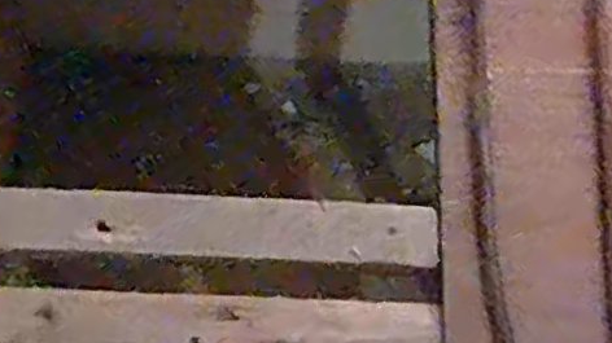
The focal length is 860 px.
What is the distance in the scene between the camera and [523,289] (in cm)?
54.2

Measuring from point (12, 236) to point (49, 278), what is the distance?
41 mm

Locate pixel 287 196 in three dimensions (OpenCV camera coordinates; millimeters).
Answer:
(-12, 16, 564)

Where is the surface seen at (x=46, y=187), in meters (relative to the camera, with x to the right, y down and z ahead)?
(-0.175, 0.010, 0.579)

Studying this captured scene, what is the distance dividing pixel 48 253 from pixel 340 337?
193mm

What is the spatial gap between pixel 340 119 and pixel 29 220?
21.6cm

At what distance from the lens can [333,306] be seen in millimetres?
546

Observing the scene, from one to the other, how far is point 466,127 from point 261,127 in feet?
0.45

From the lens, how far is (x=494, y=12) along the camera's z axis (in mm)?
593

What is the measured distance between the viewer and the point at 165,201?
0.56 m

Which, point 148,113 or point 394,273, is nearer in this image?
point 394,273

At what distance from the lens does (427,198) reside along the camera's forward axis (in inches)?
21.96

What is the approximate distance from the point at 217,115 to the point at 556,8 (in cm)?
24.9

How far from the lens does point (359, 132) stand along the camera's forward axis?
572 mm

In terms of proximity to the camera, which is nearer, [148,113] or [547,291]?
[547,291]

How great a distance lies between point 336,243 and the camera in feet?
1.82

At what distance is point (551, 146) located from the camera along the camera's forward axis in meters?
0.56

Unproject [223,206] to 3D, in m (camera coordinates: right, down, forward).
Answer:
(-0.054, 0.023, 0.562)

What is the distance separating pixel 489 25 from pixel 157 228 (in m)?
0.27

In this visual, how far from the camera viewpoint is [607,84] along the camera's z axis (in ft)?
1.91
